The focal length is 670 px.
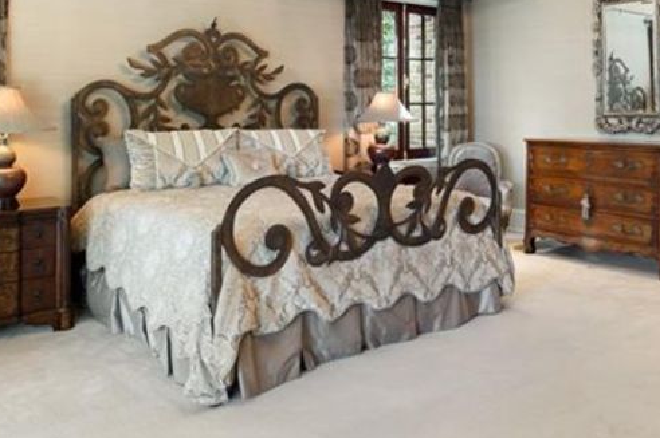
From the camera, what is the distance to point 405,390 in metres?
3.45

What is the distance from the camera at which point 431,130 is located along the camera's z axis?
23.6 feet

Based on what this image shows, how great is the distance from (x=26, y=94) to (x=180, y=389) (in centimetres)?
253

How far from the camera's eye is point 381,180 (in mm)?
4002

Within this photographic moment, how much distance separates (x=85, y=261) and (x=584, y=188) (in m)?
3.96

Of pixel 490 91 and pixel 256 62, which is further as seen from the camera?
pixel 490 91

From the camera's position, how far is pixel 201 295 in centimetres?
348

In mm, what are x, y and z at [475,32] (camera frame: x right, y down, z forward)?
(1659, -2128, 7282)

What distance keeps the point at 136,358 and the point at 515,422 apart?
6.98 ft

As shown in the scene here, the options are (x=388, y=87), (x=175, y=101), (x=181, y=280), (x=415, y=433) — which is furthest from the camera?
(x=388, y=87)

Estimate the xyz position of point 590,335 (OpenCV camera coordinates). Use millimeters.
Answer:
(1577, 674, 4076)

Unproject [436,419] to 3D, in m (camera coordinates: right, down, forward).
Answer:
(0.49, 0.85, 3.14)

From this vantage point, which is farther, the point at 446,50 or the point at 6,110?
the point at 446,50

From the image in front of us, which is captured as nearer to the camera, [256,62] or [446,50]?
[256,62]

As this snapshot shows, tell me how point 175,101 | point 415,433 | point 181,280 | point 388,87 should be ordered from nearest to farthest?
point 415,433 → point 181,280 → point 175,101 → point 388,87

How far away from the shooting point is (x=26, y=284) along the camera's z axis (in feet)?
14.6

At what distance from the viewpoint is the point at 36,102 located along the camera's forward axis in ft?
16.2

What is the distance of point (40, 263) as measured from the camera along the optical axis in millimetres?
4474

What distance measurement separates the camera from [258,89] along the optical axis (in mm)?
5804

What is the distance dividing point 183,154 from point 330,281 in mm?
1805

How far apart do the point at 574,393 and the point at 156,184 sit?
3.05 m

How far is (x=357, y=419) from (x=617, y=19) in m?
4.58

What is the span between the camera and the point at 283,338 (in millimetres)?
3635
